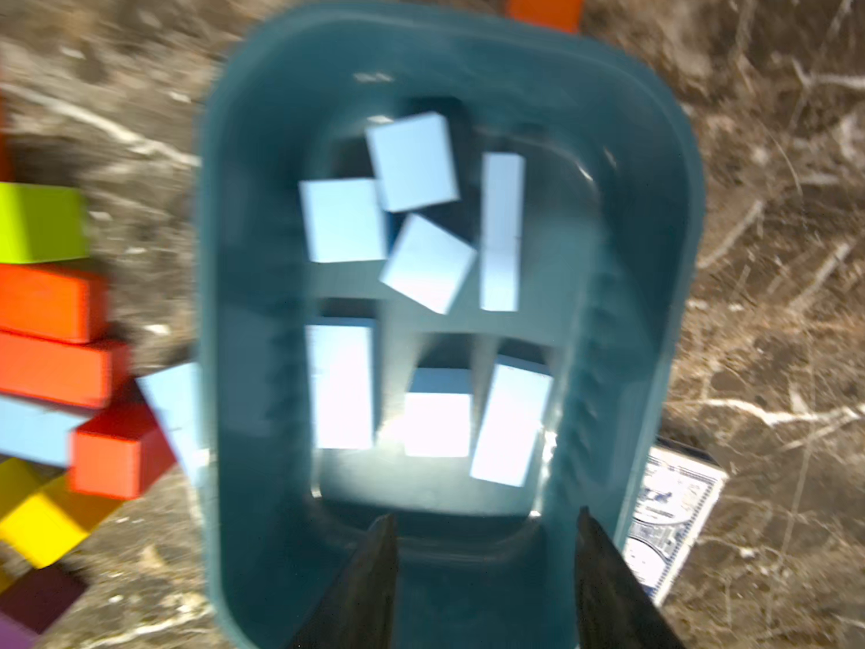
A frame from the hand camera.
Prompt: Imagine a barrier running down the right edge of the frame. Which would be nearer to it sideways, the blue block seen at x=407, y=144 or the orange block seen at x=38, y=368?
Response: The blue block

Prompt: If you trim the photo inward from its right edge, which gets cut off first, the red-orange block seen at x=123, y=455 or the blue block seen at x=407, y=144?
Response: The blue block

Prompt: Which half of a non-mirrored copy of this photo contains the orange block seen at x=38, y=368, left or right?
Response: Left

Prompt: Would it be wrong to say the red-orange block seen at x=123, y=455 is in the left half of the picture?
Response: No

